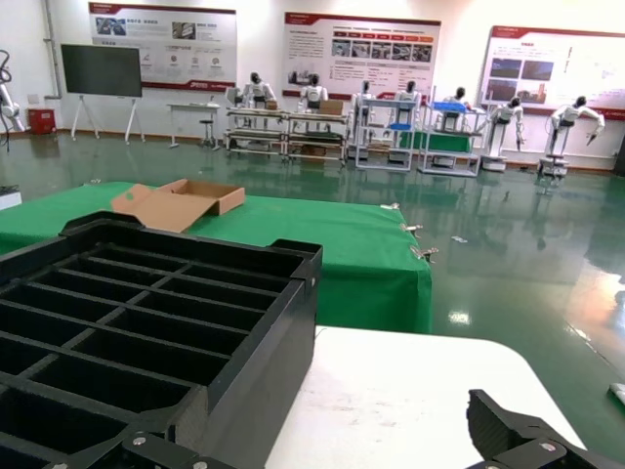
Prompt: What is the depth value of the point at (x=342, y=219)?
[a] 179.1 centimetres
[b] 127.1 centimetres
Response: b

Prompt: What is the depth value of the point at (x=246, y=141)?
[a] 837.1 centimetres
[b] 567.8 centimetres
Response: b

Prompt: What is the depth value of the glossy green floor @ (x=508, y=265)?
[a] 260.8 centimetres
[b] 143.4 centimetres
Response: a

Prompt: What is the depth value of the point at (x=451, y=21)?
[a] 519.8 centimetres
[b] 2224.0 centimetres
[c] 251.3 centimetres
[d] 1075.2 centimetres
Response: a

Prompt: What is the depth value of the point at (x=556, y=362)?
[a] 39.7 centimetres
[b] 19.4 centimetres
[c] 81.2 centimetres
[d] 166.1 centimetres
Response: d

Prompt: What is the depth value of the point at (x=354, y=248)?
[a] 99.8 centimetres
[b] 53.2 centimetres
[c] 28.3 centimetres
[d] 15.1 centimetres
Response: a

